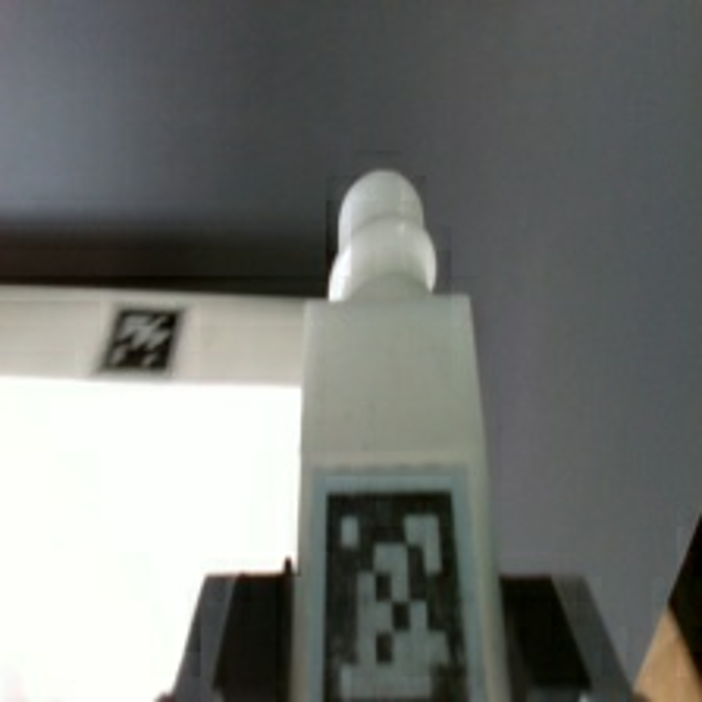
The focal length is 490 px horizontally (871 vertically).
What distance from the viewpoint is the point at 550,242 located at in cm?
18.4

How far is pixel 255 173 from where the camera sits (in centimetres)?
16.4

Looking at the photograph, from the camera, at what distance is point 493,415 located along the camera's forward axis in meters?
0.207

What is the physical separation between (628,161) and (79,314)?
0.190 metres

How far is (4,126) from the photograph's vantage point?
5.96 inches

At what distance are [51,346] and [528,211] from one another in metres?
0.162

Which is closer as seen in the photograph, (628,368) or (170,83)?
(170,83)

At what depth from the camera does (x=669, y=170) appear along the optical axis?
180 mm

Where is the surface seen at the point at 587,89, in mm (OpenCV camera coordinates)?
(78, -49, 168)

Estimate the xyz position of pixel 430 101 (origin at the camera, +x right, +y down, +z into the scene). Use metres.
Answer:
(0.025, -0.045, 0.164)

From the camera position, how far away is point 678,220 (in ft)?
0.612

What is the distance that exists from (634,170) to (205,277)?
154mm

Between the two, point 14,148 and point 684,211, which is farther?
point 684,211

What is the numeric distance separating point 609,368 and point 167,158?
17.6 centimetres

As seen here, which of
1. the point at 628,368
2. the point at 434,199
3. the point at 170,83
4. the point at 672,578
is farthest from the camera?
the point at 672,578

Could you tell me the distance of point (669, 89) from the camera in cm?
17.0

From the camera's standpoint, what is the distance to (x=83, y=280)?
169 mm
